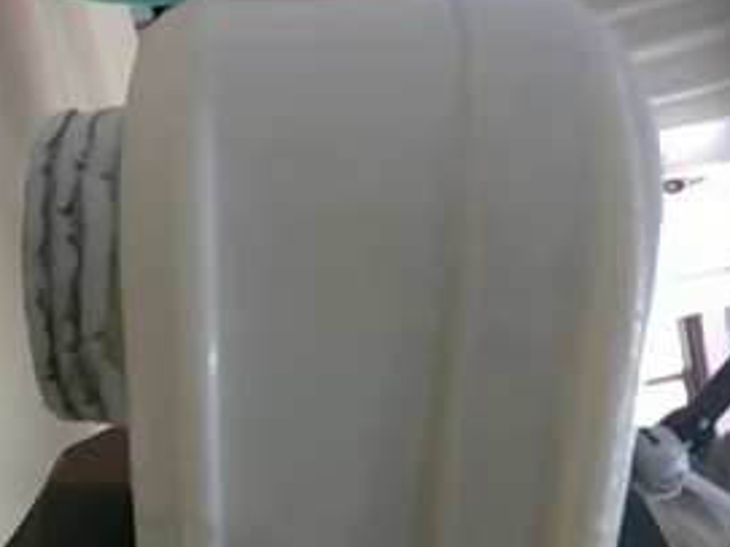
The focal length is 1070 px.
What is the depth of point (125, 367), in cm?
6.4
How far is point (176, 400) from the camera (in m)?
0.056
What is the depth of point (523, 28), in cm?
5.8
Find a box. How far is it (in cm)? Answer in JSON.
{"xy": [365, 534], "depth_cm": 5.6}
